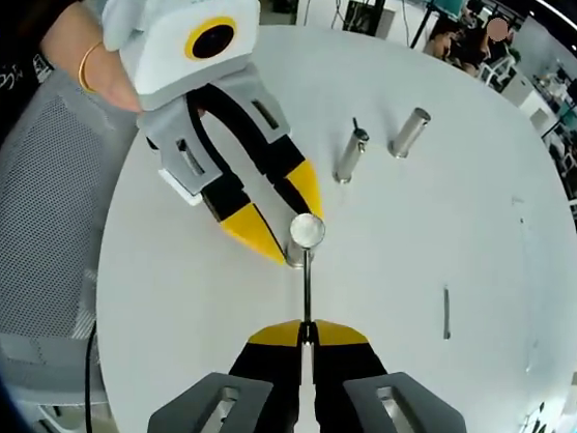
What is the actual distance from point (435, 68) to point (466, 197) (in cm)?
38.2

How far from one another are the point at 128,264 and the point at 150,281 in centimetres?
3.2

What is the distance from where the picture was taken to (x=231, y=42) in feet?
0.27

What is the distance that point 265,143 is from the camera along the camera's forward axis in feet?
0.43

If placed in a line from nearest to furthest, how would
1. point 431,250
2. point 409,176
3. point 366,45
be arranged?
1. point 431,250
2. point 409,176
3. point 366,45

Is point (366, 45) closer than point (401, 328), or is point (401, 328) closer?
point (401, 328)

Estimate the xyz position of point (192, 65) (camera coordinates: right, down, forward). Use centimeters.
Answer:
(-4.9, -7.6, 8.3)

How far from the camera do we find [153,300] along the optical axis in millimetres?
157

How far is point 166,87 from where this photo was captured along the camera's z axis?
86mm

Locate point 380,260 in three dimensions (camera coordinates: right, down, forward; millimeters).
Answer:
(81, 38, 179)

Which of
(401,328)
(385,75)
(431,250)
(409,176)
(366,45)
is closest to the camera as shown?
(401,328)

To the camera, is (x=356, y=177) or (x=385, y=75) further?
(x=385, y=75)

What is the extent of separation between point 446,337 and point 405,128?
217 millimetres

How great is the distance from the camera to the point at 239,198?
123 mm

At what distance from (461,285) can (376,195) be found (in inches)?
5.40

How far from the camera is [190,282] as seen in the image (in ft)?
0.54

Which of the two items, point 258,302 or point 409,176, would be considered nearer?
point 258,302

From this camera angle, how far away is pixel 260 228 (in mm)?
128

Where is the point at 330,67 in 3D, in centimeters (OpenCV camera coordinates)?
(6.5, -23.8, 28.8)

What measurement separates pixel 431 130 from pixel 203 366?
0.39 m

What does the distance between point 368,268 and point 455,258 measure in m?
0.11

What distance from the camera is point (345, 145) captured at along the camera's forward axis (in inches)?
8.82

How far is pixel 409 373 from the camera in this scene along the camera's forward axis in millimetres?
139
